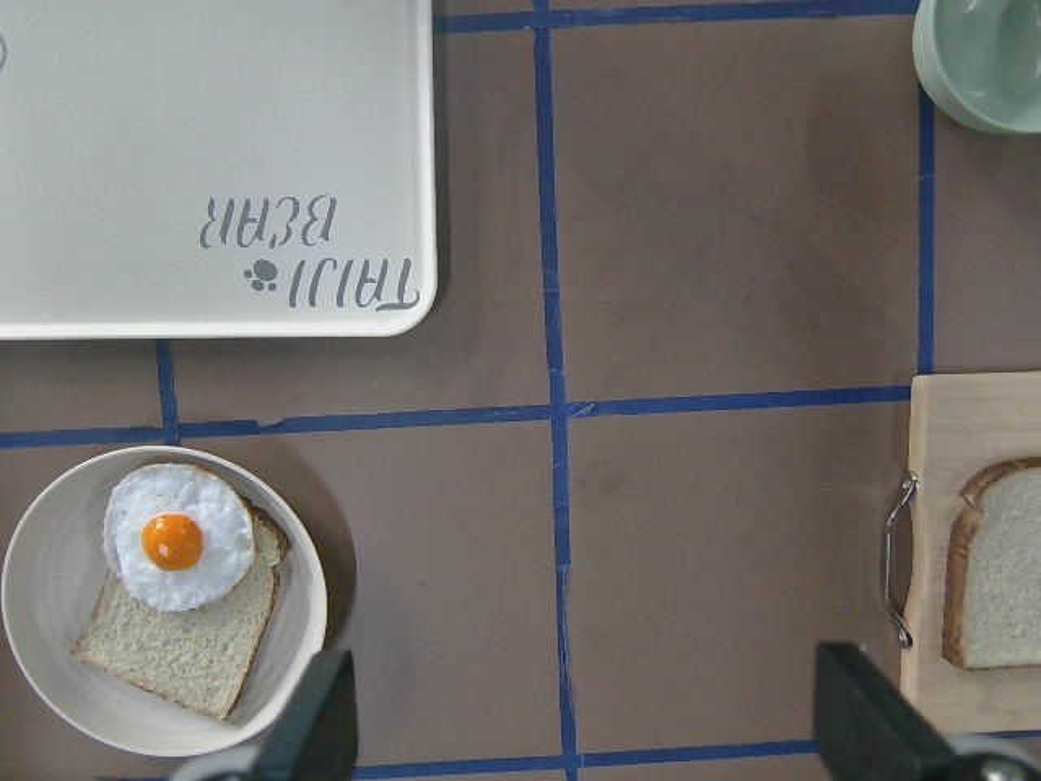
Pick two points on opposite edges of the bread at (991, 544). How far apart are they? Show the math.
Physical size ≈ 12.9 cm
Opposite edges: (991, 466), (991, 667)
Size in the image = 667 − 466 = 201 px
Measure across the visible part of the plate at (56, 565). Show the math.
Physical size ≈ 19.9 cm
Opposite edges: (81, 730), (240, 468)
Size in the image = √((240 − 81)² + (730 − 468)²) = 306 px
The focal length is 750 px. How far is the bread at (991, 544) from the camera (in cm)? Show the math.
Depth = focal length × physical size / size in the image = 750 × 12.9 / 201 = 48.1 cm
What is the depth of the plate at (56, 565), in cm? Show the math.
Depth = focal length × physical size / size in the image = 750 × 19.9 / 306 = 48.8 cm
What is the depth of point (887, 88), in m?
0.46
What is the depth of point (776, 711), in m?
0.51
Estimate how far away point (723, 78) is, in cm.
45.6
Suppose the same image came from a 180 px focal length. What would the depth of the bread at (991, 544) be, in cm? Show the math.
Depth = focal length × physical size / size in the image = 180 × 12.9 / 201 = 11.6 cm
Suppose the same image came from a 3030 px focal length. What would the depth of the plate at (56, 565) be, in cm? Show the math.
Depth = focal length × physical size / size in the image = 3030 × 19.9 / 306 = 197.0 cm
